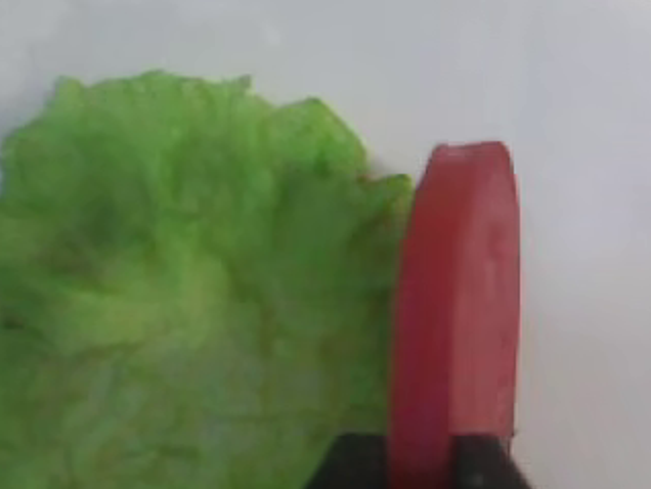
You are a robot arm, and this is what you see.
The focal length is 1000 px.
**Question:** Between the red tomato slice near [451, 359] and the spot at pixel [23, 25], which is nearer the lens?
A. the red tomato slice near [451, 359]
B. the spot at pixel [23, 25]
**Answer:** A

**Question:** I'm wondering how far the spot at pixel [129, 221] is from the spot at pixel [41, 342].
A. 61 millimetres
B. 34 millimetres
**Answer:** B

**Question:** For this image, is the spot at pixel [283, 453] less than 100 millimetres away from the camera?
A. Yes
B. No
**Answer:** B

